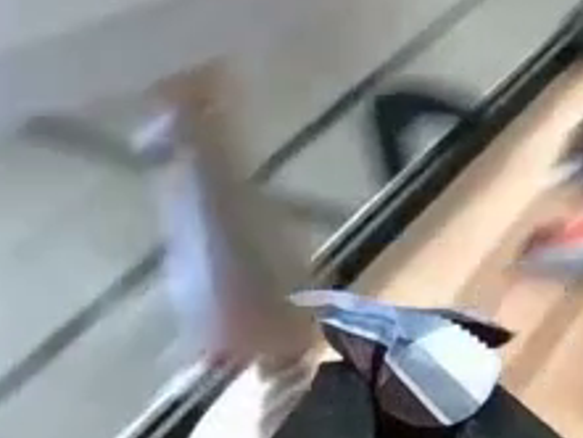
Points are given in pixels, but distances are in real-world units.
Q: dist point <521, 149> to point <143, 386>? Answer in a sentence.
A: The straight-line distance between point <521, 149> and point <143, 386> is 55.3 in.
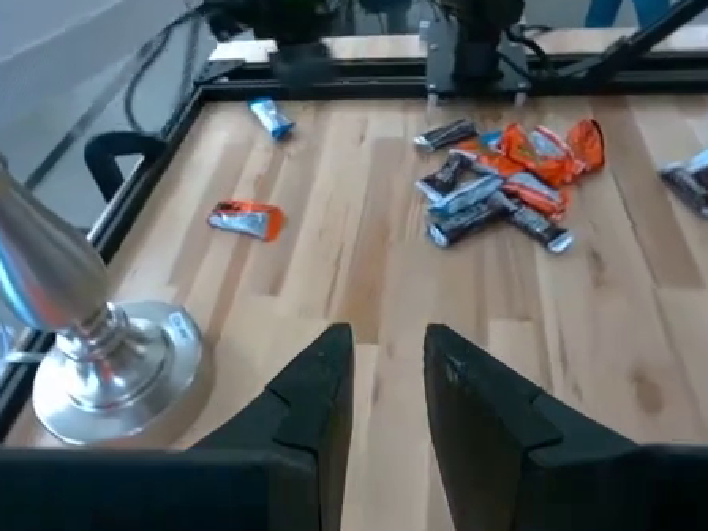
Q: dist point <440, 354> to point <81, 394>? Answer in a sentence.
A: The straight-line distance between point <440, 354> and point <81, 394> is 13.6 in.
